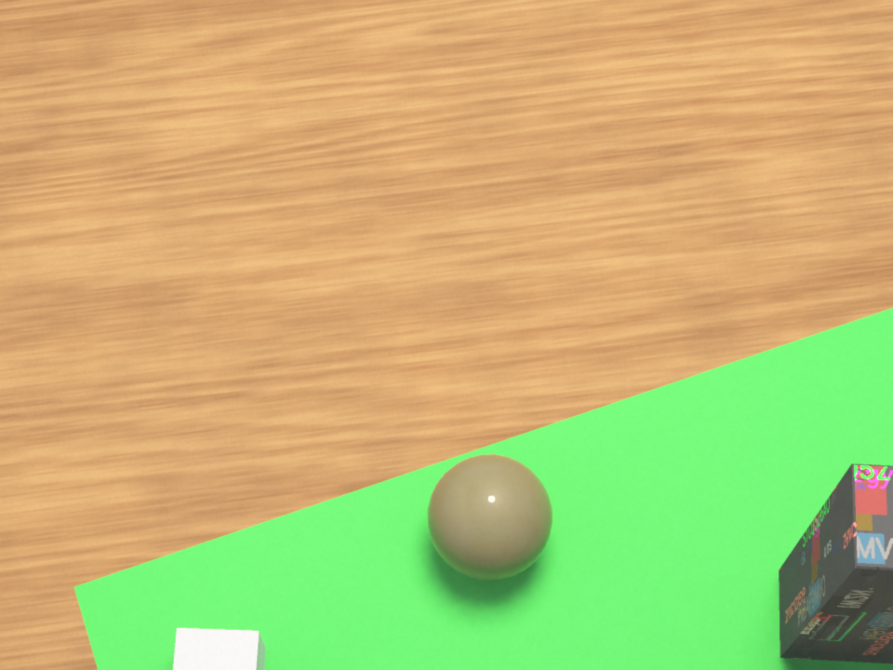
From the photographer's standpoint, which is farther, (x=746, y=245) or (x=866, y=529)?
(x=746, y=245)

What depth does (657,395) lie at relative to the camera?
0.880 meters

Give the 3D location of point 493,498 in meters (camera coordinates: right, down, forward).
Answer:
(0.021, 0.071, 0.801)

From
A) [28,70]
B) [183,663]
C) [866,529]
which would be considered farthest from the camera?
[28,70]

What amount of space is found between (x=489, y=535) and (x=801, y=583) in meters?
0.136

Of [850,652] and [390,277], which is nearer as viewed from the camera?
[850,652]

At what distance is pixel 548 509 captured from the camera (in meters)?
0.817

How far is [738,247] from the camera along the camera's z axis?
909 mm

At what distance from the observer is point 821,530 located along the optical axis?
749 millimetres

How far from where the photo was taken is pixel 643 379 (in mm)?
883

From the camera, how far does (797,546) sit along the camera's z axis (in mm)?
802

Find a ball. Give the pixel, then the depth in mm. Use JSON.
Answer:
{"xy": [489, 516], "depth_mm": 799}

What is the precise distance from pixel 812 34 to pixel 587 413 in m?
0.243

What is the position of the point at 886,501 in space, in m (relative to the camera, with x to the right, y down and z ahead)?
(0.166, 0.063, 0.691)

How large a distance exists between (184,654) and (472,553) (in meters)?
0.133

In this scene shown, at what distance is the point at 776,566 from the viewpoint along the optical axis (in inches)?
33.41

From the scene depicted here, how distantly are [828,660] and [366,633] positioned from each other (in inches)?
8.27

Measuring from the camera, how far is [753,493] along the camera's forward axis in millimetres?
862
